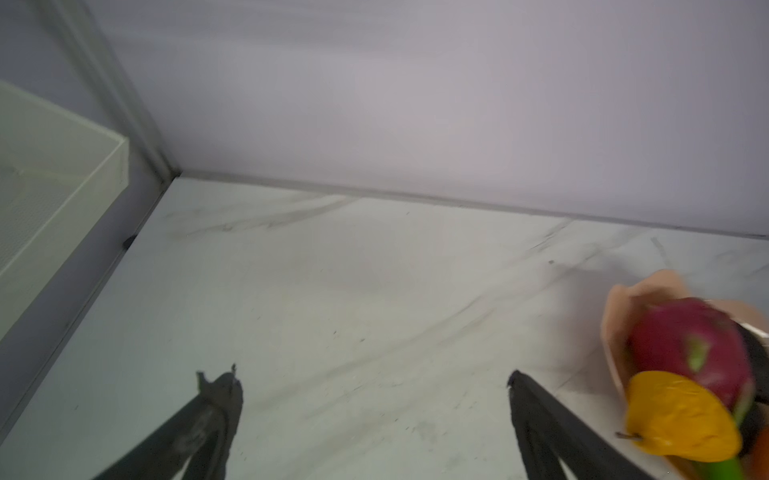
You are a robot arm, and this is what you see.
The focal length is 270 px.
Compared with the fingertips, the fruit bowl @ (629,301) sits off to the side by 320 mm right.
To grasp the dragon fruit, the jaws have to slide right.
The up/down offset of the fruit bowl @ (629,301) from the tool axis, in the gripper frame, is 137 mm down.
